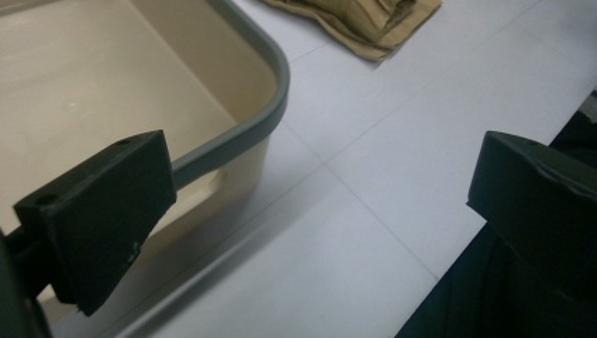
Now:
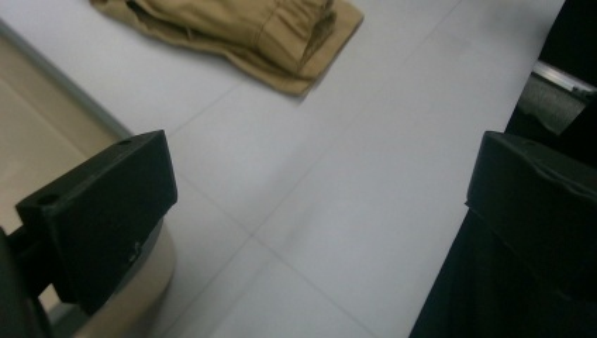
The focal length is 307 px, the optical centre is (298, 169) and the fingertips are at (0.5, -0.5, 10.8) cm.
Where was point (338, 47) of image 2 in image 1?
[415, 26]
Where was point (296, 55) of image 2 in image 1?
[379, 25]
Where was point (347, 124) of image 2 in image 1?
[414, 92]
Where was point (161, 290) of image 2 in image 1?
[251, 187]
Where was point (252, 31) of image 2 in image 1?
[344, 0]
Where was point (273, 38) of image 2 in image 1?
[362, 7]
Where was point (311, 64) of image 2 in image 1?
[389, 36]
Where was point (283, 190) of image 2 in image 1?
[353, 135]
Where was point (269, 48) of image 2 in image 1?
[356, 15]
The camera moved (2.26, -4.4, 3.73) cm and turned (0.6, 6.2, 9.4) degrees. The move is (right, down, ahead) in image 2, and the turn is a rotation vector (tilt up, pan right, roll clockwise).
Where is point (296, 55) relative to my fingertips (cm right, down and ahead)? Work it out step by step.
In image 1: (379, 25)
Lens distortion: small
Without the rotation = (379, 25) rotated by (-0.6, -6.2, -9.4) degrees = (321, 23)
Disparity in y = 23 - 55 = -32 px
Pixels from centre = 23 - 169 = -146 px
Depth = (focal length * move down - pixels from centre * move ahead) / disparity = (307 * (-4.4) - (-146) * 3.73) / (-32) = (-1350.8 - (-544.58)) / (-32) = -806.22 / (-32) = 25.2 cm
Right of the camera = (x - centre x) * depth / focal length = (296 - 298) * 25.2 / 307 = -0.2 cm
Down from the camera = (y - centre y) * depth / focal length = (55 - 169) * 25.2 / 307 = -9.4 cm
From the fingertips = (right, down, depth) - fingertips = (-0.2, -9.4, 25.2) - (0.5, -0.5, 10.8) = (-0.7, -8.9, 14.4) cm
Between the fingers? no
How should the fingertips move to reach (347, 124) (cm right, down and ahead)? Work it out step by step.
In image 1: (414, 92)
Lens distortion: small
Without the rotation = (414, 92) rotated by (-0.6, -6.2, -9.4) degrees = (364, 83)
Disparity in y = 83 - 124 = -41 px
Pixels from centre = 83 - 169 = -86 px
Depth = (focal length * move down - pixels from centre * move ahead) / disparity = (307 * (-4.4) - (-86) * 3.73) / (-41) = (-1350.8 - (-320.78)) / (-41) = -1030.02 / (-41) = 25.1 cm
Right of the camera = (x - centre x) * depth / focal length = (347 - 298) * 25.1 / 307 = 4.0 cm
Down from the camera = (y - centre y) * depth / focal length = (124 - 169) * 25.1 / 307 = -3.7 cm
From the fingertips = (right, down, depth) - fingertips = (4.0, -3.7, 25.1) - (0.5, -0.5, 10.8) = (3.5, -3.2, 14.3) cm
Between the fingers? no
